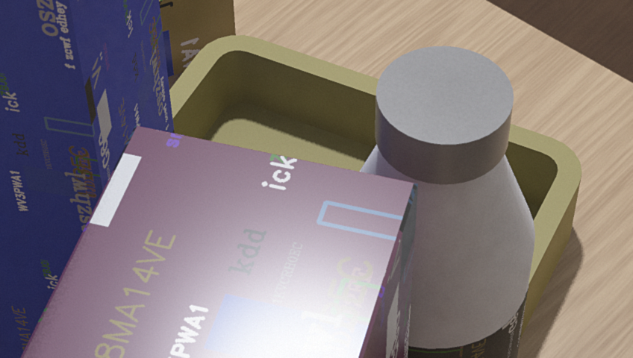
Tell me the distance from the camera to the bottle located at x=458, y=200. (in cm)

33.9cm

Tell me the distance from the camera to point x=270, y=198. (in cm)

31.0cm

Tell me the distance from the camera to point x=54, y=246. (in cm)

38.6cm

